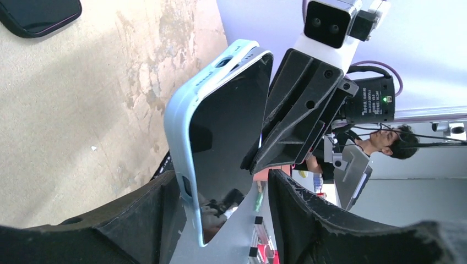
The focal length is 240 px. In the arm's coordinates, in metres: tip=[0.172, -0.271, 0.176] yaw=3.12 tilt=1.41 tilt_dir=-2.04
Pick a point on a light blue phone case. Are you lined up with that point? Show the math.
Light blue phone case: at (187, 98)
Spot straight below the gripper: (41, 180)
Error right in the picture ~ -0.069 m, ignoring height (the point only appears right of the landing spot because of the viewpoint)
Error up in the picture ~ 0.020 m
Picture right, in the arm's axes = (cos(yaw), sin(yaw)) = (cos(3.12), sin(3.12)) = (-1.000, 0.022)
Picture up, in the arm's axes = (-sin(yaw), cos(yaw)) = (-0.022, -1.000)
Move = error right * picture right + error up * picture up = -0.069 * (-1.000, 0.022) + 0.020 * (-0.022, -1.000) = (0.069, -0.022) m
New position = tip + move = (0.172, -0.271) + (0.069, -0.022) = (0.241, -0.293) m
Length of the move = sqrt(0.069**2 + (-0.022)**2) = 0.072 m
Lined up (within 0.02 m)? 0.072 >= 0.02, so no
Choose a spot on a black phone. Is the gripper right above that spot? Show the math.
Black phone: at (31, 17)
Spot straight below the gripper: (41, 180)
Error right in the picture ~ -0.043 m
Error up in the picture ~ 0.130 m
Picture right, in the arm's axes = (cos(yaw), sin(yaw)) = (cos(3.12), sin(3.12)) = (-1.000, 0.022)
Picture up, in the arm's axes = (-sin(yaw), cos(yaw)) = (-0.022, -1.000)
Move = error right * picture right + error up * picture up = -0.043 * (-1.000, 0.022) + 0.130 * (-0.022, -1.000) = (0.040, -0.131) m
New position = tip + move = (0.172, -0.271) + (0.040, -0.131) = (0.212, -0.402) m
Length of the move = sqrt(0.040**2 + (-0.131)**2) = 0.137 m
Lined up (within 0.02 m)? 0.137 >= 0.02, so no
